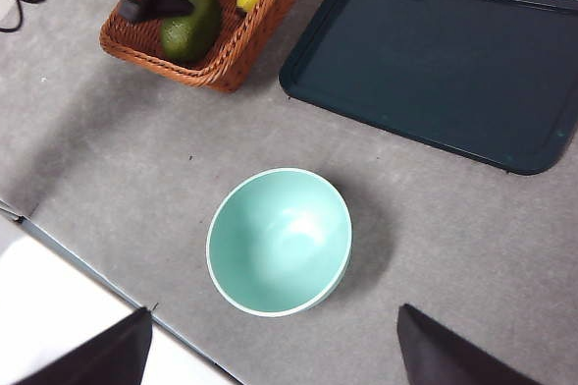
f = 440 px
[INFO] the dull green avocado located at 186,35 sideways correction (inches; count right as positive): -3.6
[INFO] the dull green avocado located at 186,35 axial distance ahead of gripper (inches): 15.7
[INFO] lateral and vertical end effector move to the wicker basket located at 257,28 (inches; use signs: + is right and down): -0.7, -3.3
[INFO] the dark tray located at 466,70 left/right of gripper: right
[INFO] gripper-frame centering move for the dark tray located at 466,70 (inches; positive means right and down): 6.7, -1.9
